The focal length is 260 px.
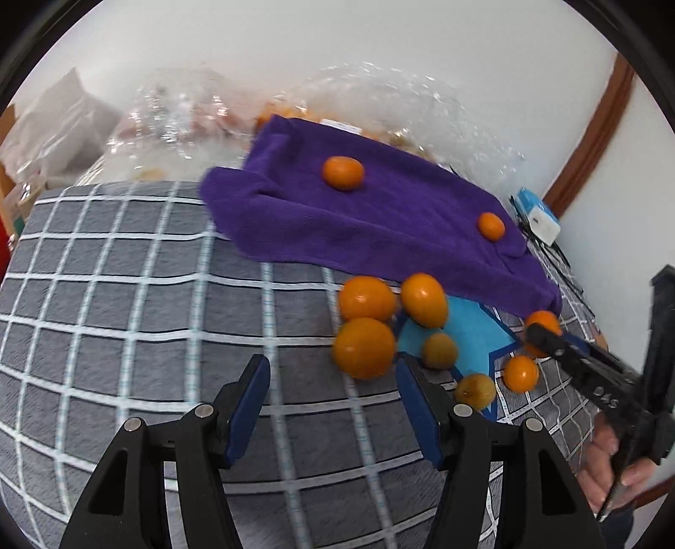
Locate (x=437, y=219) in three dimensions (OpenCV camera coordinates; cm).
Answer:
(12.1, -8.6, 27.6)

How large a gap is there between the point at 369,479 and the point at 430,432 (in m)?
0.07

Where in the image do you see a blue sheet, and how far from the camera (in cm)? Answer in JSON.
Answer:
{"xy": [468, 334], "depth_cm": 19.0}

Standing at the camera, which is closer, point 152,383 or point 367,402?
point 152,383

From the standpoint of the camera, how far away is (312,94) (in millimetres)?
293

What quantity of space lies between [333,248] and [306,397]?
9.6 cm

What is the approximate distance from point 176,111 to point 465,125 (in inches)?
17.43

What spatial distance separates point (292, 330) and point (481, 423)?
112mm

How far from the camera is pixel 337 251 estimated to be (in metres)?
0.17

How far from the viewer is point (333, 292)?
174mm

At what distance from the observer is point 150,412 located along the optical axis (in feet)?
0.31

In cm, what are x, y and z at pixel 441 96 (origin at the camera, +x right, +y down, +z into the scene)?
(19.4, -35.2, 33.6)

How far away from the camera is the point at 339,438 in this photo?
0.387 feet

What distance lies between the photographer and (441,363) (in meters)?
0.15

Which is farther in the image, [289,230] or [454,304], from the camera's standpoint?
[454,304]

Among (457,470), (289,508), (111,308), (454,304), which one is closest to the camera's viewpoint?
(457,470)

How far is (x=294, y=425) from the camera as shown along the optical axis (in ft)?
0.38

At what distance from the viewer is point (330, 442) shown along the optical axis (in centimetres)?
11.5
